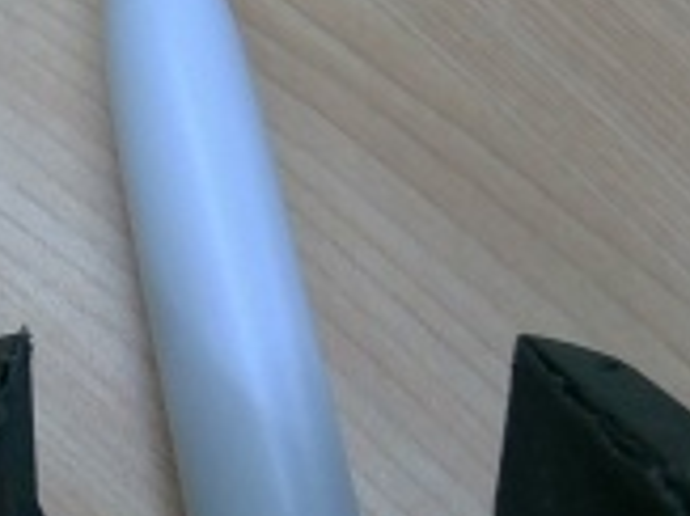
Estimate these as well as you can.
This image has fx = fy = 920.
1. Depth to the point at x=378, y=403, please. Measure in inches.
6.2 in
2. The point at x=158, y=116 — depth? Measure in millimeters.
145 mm
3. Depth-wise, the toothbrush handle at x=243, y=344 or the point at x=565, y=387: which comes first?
The point at x=565, y=387
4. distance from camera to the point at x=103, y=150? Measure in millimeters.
159 mm
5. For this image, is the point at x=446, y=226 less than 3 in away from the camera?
Nope
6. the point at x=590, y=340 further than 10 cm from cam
Yep
